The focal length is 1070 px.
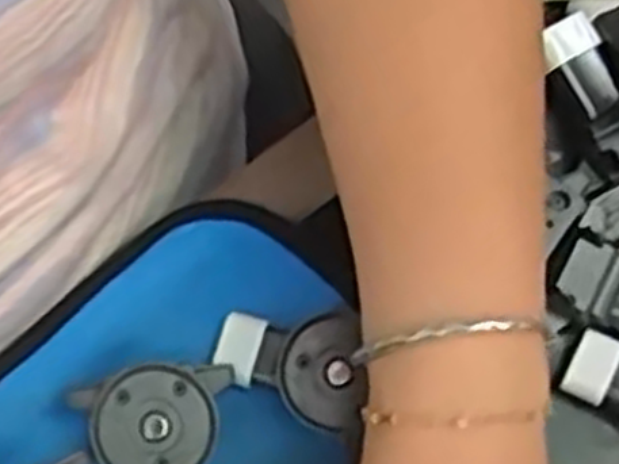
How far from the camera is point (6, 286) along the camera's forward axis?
1.194 feet

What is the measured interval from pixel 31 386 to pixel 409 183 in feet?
0.530

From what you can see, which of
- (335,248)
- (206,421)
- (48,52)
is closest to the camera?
(48,52)

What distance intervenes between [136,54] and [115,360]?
0.111m

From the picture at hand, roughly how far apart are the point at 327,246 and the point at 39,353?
0.370 feet

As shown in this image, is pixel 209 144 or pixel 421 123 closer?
pixel 421 123

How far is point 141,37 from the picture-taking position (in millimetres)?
389

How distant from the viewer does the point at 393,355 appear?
30.0cm

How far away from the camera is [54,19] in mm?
301

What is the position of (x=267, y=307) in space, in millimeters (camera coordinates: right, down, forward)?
(-15, 28, 390)

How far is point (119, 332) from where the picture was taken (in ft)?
1.271

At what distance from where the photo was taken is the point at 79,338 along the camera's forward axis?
0.385 metres

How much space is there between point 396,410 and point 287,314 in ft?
0.332

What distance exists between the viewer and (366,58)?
0.321 m

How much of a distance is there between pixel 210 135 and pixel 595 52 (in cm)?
16.1

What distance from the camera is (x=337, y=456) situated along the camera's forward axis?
377 mm

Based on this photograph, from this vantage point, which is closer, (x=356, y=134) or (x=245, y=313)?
(x=356, y=134)

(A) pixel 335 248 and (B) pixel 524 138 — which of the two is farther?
(A) pixel 335 248

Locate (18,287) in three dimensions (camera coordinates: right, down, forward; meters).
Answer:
(-0.101, 0.019, 0.365)

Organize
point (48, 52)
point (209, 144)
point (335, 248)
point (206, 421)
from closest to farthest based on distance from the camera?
point (48, 52) < point (206, 421) < point (335, 248) < point (209, 144)

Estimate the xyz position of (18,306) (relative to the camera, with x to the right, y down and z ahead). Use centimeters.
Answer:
(-10.1, 2.6, 36.6)

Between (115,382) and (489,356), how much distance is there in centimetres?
13.8

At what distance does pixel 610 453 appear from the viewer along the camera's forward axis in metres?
0.399
